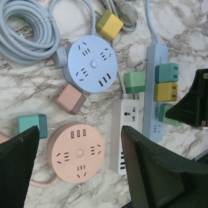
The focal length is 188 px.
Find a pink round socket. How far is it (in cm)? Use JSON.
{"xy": [75, 151], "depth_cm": 33.7}
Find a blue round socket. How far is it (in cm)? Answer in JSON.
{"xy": [90, 64], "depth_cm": 34.9}
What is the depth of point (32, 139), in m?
0.13
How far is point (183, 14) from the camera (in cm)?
52.3
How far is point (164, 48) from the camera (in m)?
0.45
